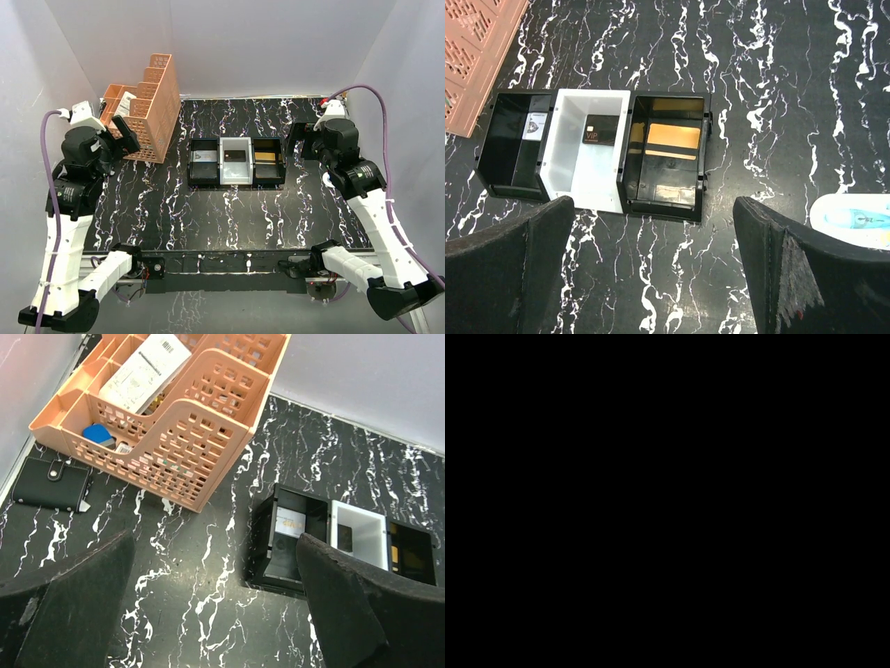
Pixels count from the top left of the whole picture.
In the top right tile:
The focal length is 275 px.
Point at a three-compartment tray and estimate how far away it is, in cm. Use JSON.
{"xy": [622, 163], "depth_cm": 38.3}
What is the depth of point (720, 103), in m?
0.462
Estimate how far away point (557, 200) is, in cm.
12.9
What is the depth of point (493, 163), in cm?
45.3
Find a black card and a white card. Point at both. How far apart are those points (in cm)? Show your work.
Black card: pixel (599, 129), depth ≈ 48.3 cm
White card: pixel (532, 126), depth ≈ 50.9 cm
Difference across the image ≈ 13.4 cm
Depth difference = 50.9 − 48.3 = 2.6 cm
Straight-line distance = √(difference across the image² + depth difference²) = √(13.4² + 2.6²) = 13.6 cm
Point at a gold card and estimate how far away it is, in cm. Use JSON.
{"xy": [671, 139], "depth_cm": 45.6}
